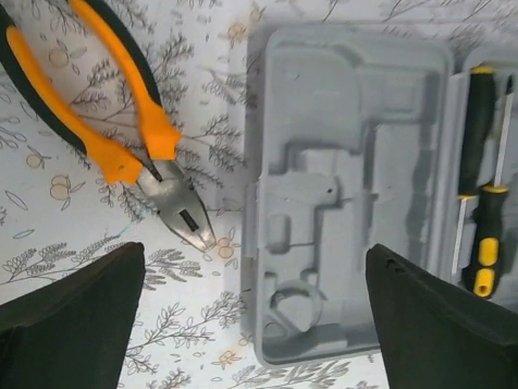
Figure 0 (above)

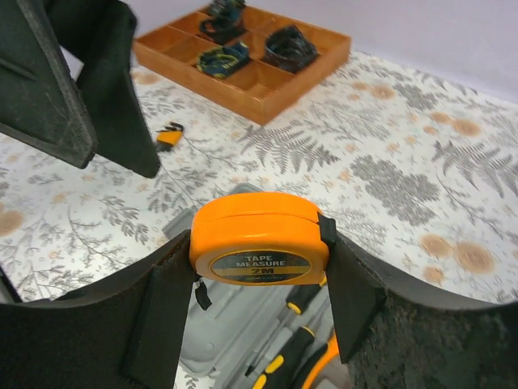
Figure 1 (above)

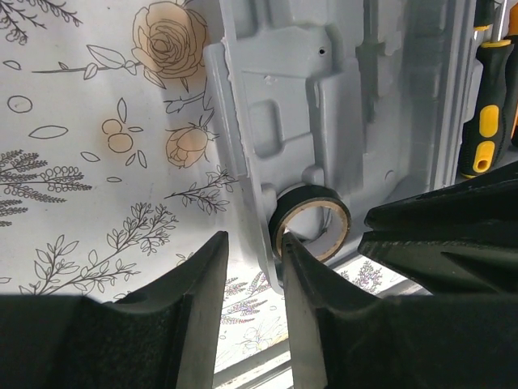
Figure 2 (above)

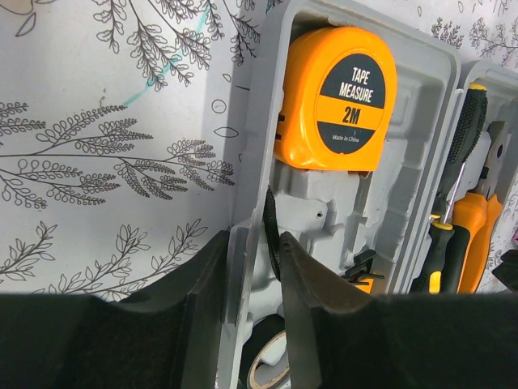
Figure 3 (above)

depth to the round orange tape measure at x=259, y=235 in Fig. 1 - 108 mm.
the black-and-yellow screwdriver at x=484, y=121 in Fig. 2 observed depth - 191 mm.
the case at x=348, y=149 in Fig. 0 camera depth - 265 mm.
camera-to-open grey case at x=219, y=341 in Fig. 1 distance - 303 mm.
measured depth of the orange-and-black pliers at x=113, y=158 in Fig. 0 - 214 mm.
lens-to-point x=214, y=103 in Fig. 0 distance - 243 mm.
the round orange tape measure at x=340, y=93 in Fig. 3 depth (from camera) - 122 mm.
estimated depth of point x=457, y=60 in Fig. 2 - 163 mm.
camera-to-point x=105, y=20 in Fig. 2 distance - 103 mm.
